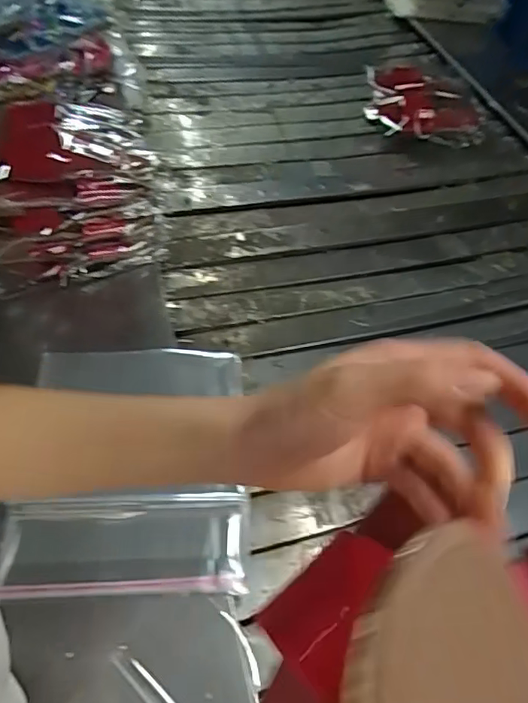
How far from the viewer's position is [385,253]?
37.06 inches

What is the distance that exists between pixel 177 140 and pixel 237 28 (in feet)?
2.02

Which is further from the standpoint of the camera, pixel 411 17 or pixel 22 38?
pixel 411 17

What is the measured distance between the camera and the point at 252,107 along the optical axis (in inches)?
47.01

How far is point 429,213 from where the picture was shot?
3.304ft

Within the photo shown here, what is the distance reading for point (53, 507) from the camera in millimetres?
575

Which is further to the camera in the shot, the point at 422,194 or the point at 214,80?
the point at 214,80

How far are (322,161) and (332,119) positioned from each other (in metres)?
0.15

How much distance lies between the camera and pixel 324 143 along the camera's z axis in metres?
1.14

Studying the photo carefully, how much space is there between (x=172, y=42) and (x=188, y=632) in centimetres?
140.1

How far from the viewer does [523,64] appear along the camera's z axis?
4.706 ft

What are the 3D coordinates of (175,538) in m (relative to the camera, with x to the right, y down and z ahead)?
(-0.096, 0.204, 0.574)

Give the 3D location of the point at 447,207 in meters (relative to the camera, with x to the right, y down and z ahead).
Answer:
(0.360, -0.282, 1.029)

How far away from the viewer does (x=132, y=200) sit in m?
0.74

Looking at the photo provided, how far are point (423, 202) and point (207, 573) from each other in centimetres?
80.0

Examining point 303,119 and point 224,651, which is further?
point 303,119

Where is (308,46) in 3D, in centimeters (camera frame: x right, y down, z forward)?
(12.3, -83.8, 144.0)

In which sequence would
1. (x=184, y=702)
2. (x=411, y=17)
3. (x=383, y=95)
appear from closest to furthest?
(x=184, y=702) < (x=383, y=95) < (x=411, y=17)

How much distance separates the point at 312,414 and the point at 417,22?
160.1 cm

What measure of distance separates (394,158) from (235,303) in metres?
0.54

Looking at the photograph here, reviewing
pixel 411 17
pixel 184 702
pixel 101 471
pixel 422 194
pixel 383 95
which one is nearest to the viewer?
pixel 101 471

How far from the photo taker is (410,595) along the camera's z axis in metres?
0.14

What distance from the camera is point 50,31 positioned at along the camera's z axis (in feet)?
3.03
